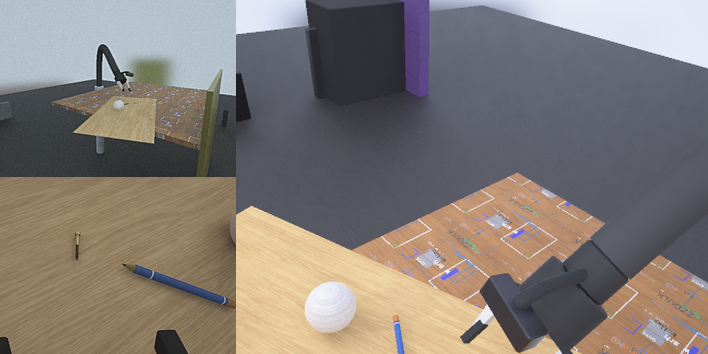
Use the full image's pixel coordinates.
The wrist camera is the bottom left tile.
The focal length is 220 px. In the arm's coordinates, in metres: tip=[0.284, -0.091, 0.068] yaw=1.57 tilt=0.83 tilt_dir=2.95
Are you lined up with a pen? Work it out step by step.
Pen: pixel (181, 285)
Spot straight below the gripper: (65, 342)
Error right in the image ≈ 0.110 m
Error up in the image ≈ 0.045 m
Image right, in the arm's axes = (cos(yaw), sin(yaw)) = (cos(1.57), sin(1.57)) = (0.001, 1.000)
Image up, in the arm's axes = (-sin(yaw), cos(yaw)) = (-1.000, 0.001)
Move = error right × image right + error up × image up = 0.110 × (0.001, 1.000) + 0.045 × (-1.000, 0.001) = (-0.045, 0.110) m
New position = tip + move = (0.284, -0.091) + (-0.045, 0.110) = (0.239, 0.019) m
Distance to move = √((-0.045)² + 0.110²) = 0.119 m
Lined up (within 0.02 m)? 0.119 ≥ 0.02, so no
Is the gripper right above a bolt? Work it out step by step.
Bolt: pixel (77, 236)
Spot straight below the gripper: (65, 342)
Error right in the image ≈ 0.011 m
Error up in the image ≈ 0.092 m
Image right, in the arm's axes = (cos(yaw), sin(yaw)) = (cos(1.57), sin(1.57)) = (0.001, 1.000)
Image up, in the arm's axes = (-sin(yaw), cos(yaw)) = (-1.000, 0.001)
Move = error right × image right + error up × image up = 0.011 × (0.001, 1.000) + 0.092 × (-1.000, 0.001) = (-0.092, 0.011) m
New position = tip + move = (0.284, -0.091) + (-0.092, 0.011) = (0.192, -0.080) m
Distance to move = √((-0.092)² + 0.011²) = 0.093 m
Lined up (within 0.02 m)? 0.093 ≥ 0.02, so no
